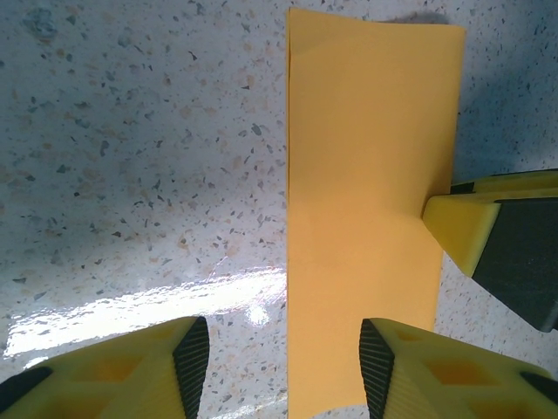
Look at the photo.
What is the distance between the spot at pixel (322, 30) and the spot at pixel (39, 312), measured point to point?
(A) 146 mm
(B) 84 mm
(A)
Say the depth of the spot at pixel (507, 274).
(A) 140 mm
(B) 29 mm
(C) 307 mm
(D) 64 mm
(A)
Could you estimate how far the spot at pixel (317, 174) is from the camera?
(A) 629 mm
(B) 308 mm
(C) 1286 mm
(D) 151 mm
(D)
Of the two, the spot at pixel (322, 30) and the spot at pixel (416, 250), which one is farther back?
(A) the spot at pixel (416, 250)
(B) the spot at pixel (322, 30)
(A)
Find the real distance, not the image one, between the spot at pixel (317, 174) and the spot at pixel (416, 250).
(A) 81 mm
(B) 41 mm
(A)
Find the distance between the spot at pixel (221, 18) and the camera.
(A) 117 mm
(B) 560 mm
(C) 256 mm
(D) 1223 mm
(A)
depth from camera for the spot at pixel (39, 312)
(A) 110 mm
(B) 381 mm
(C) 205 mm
(A)
